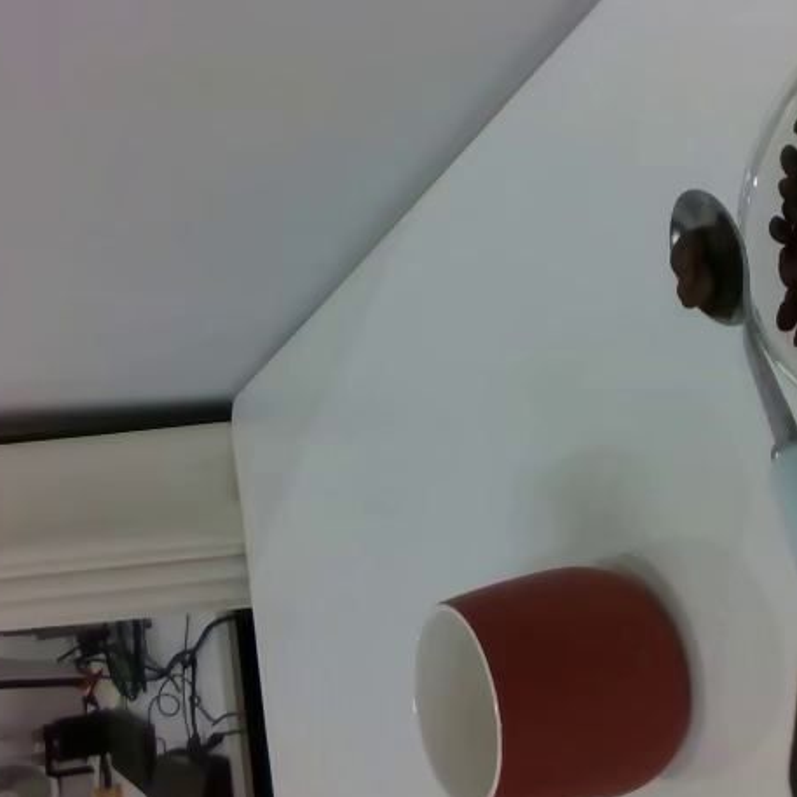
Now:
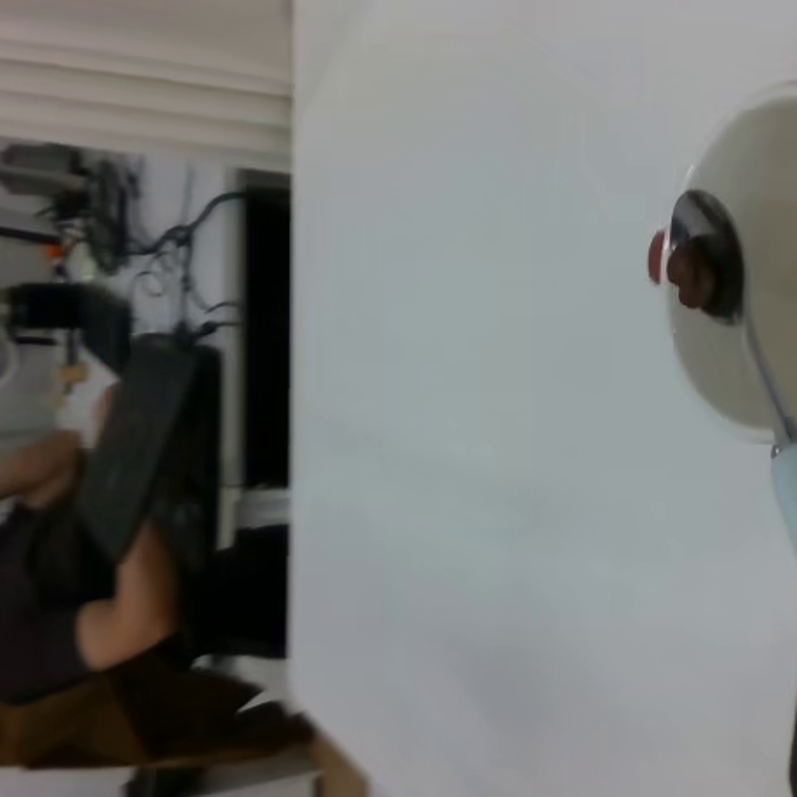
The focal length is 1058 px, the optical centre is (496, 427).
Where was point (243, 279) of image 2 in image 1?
[240, 690]
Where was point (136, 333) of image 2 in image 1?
[159, 752]
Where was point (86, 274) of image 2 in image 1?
[111, 702]
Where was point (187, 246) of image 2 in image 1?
[192, 667]
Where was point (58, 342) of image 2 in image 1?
[94, 769]
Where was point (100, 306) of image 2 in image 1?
[124, 730]
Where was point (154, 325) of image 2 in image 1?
[172, 741]
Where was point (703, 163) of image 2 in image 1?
[419, 645]
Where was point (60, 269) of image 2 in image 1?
[89, 698]
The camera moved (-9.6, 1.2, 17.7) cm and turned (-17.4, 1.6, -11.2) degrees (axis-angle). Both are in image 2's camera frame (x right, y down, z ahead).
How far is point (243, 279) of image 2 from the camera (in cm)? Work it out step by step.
Match in image 1: (240, 690)
Lens distortion: small
With the camera's turn undone = (240, 690) rotated by (17.4, -1.6, 11.2) degrees = (200, 310)
Shift in x = 200 - 243 = -43 px
Pixels from centre = 200 - 496 = -296 px
Depth = (focal length * move right - pixels from centre * move ahead) / shift = (1058 * (-9.6) - (-296) * 17.7) / (-43) = (-10156.8 - (-5239.2)) / (-43) = -4917.6 / (-43) = 114.4 cm
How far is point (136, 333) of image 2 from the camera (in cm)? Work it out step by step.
Match in image 1: (159, 752)
Lens distortion: small
With the camera's turn undone = (159, 752) rotated by (17.4, -1.6, 11.2) degrees = (114, 353)
Shift in x = 114 - 136 = -22 px
Pixels from centre = 114 - 496 = -382 px
Depth = (focal length * move right - pixels from centre * move ahead) / shift = (1058 * (-9.6) - (-382) * 17.7) / (-22) = (-10156.8 - (-6761.4)) / (-22) = -3395.4 / (-22) = 154.3 cm
